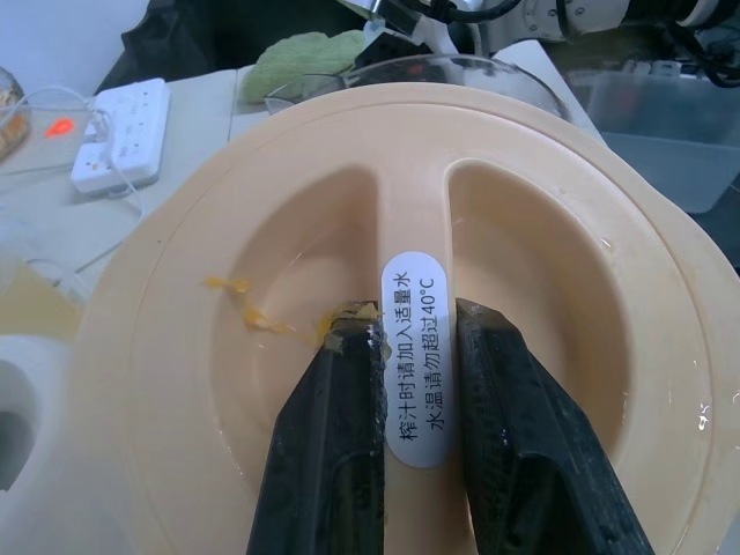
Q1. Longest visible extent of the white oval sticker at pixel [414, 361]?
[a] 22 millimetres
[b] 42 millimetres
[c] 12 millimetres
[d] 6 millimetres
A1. b

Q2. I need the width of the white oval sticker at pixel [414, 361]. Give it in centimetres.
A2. 1.2 centimetres

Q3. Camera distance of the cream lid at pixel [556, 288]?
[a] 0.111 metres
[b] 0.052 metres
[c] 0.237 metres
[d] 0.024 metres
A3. a

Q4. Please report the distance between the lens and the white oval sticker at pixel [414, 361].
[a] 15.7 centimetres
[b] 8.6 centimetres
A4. b

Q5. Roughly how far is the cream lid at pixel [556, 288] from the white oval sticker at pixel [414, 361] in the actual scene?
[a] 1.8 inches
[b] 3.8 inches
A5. a

